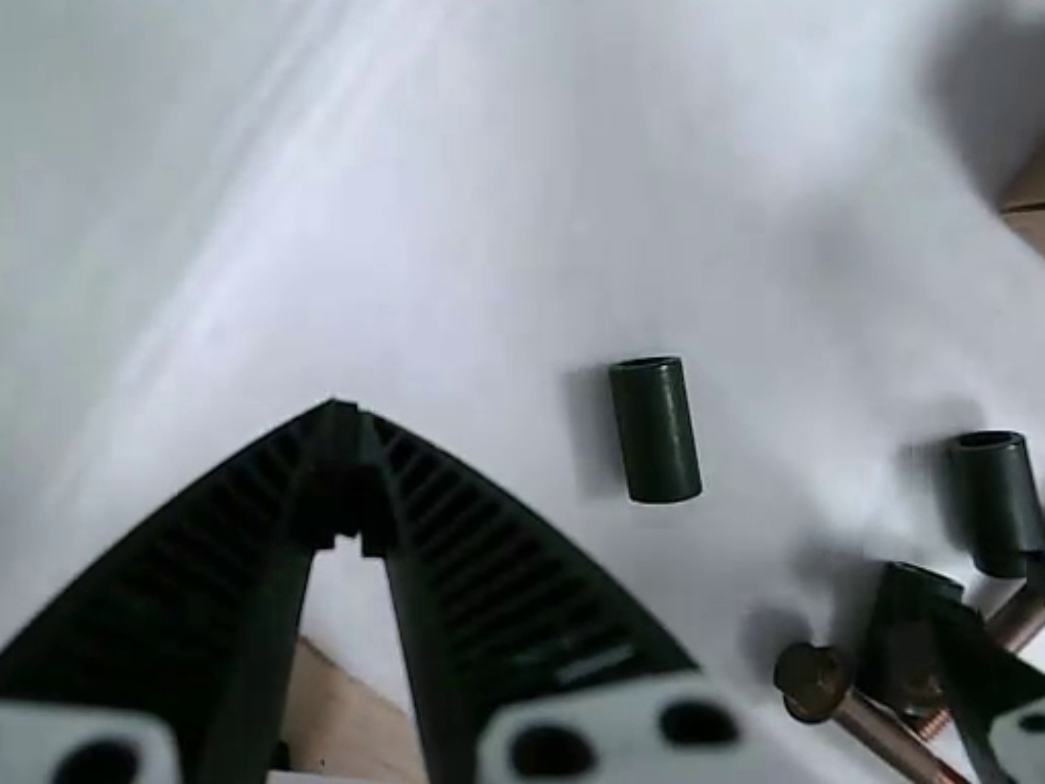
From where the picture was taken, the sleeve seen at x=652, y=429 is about 9 in away.
